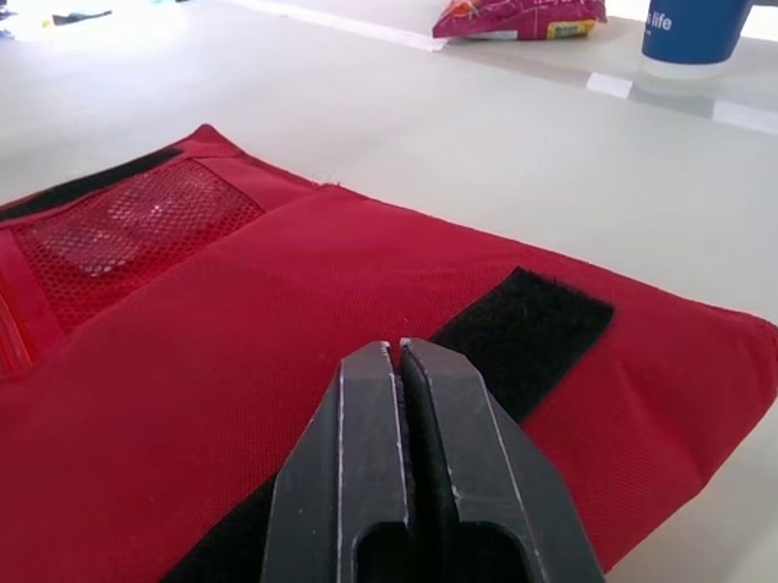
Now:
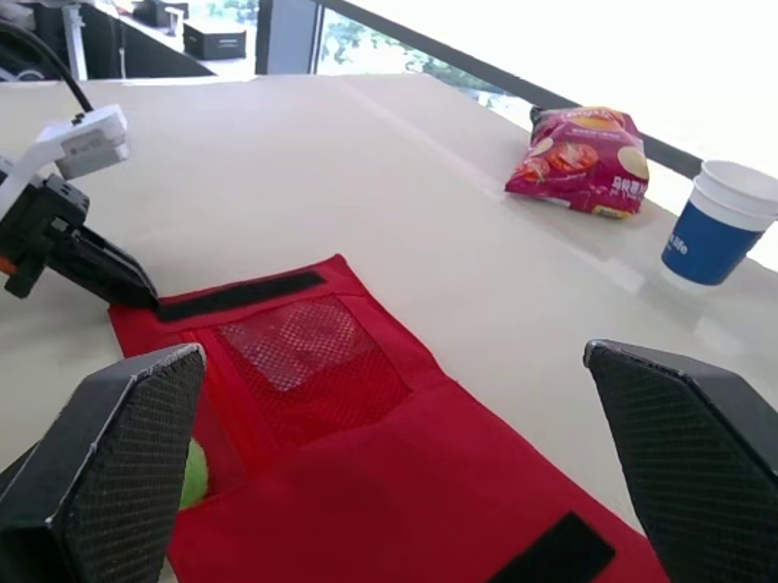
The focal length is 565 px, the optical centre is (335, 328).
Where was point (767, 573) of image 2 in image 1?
on the gripper
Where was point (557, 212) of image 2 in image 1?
[505, 46]
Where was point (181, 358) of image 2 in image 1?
on the gripper
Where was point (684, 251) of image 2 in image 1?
[669, 26]
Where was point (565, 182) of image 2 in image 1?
[503, 6]
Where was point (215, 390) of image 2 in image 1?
out of view
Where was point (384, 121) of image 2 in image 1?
[288, 18]
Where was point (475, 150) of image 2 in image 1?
[398, 19]
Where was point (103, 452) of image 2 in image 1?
on the gripper
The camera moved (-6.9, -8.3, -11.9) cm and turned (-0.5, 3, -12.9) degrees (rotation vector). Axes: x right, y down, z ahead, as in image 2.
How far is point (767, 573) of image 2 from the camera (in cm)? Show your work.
Match in image 1: it moves with the camera, so can't triangulate
Depth by eye ≈ 6.1 cm
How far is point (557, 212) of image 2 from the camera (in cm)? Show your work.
Match in image 1: (505, 46)
Lens distortion: small
With the camera's turn undone = (505, 46) rotated by (0.5, -3, 12.9) degrees = (532, 86)
Shift in y = 86 - 212 = -126 px
Pixels from centre = 86 - 328 = -242 px
Depth = (focal length · move down - pixels from centre · move ahead) / shift = (565 · (-8.3) - (-242) · (-11.9)) / (-126) = (-4689.5 - 2879.8) / (-126) = -7569.3 / (-126) = 60.1 cm
